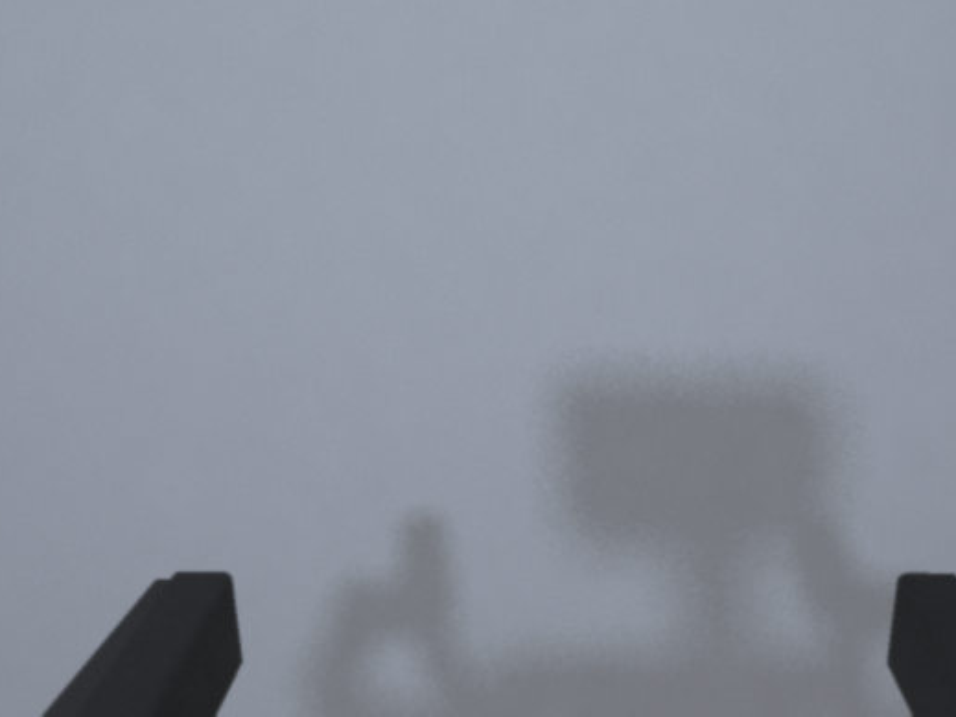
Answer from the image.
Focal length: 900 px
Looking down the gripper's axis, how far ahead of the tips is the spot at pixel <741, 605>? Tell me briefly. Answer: 151 mm in the pointing direction.
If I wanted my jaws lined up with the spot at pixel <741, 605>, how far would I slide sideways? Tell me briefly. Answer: 58 mm right or so.
